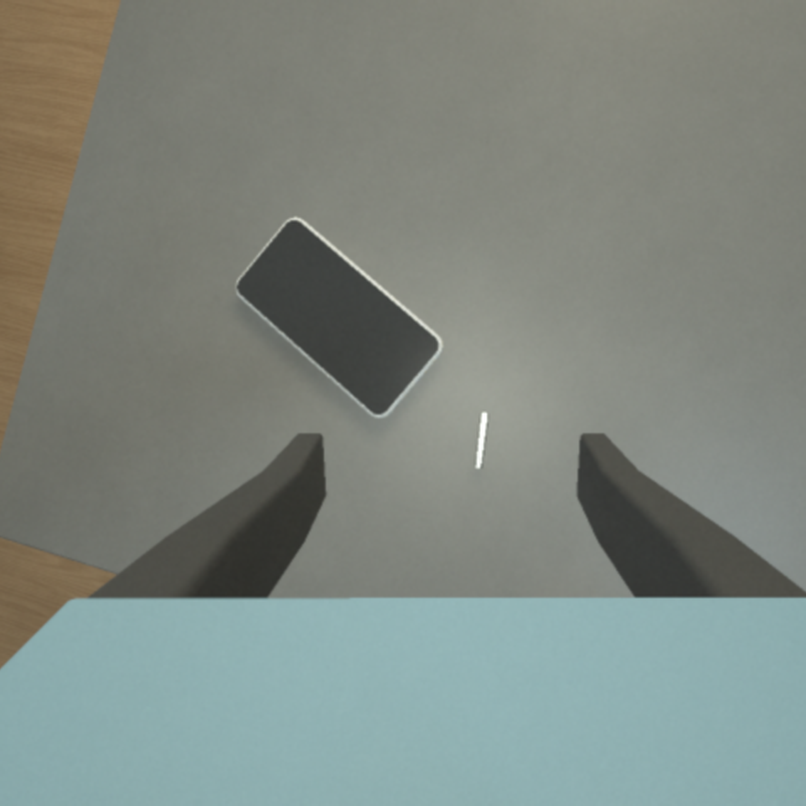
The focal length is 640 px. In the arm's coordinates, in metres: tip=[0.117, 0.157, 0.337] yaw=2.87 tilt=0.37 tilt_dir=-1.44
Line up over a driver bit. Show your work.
Driver bit: pixel (481, 440)
Spot straight below the gripper: (512, 449)
Error right in the image ≈ -0.022 m
Error up in the image ≈ 0.006 m
Image right, in the arm's axes = (cos(yaw), sin(yaw)) = (cos(2.87), sin(2.87)) = (-0.963, 0.268)
Image up, in the arm's axes = (-sin(yaw), cos(yaw)) = (-0.268, -0.963)
Move = error right · image right + error up · image up = -0.022 · (-0.963, 0.268) + 0.006 · (-0.268, -0.963) = (0.020, -0.012) m
Target = tip + move = (0.117, 0.157) + (0.020, -0.012) = (0.137, 0.145) m
Distance to move = √(0.020² + (-0.012)²) = 0.023 m
Lined up before the move (within 0.02 m)? 0.023 ≥ 0.02, so no
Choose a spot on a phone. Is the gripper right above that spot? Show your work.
Phone: pixel (338, 318)
Spot straight below the gripper: (512, 449)
Error right in the image ≈ -0.125 m
Error up in the image ≈ 0.095 m
Image right, in the arm's axes = (cos(yaw), sin(yaw)) = (cos(2.87), sin(2.87)) = (-0.963, 0.268)
Image up, in the arm's axes = (-sin(yaw), cos(yaw)) = (-0.268, -0.963)
Move = error right · image right + error up · image up = -0.125 · (-0.963, 0.268) + 0.095 · (-0.268, -0.963) = (0.095, -0.125) m
Target = tip + move = (0.117, 0.157) + (0.095, -0.125) = (0.212, 0.032) m
Distance to move = √(0.095² + (-0.125)²) = 0.157 m
Lined up (within 0.02 m)? 0.157 ≥ 0.02, so no
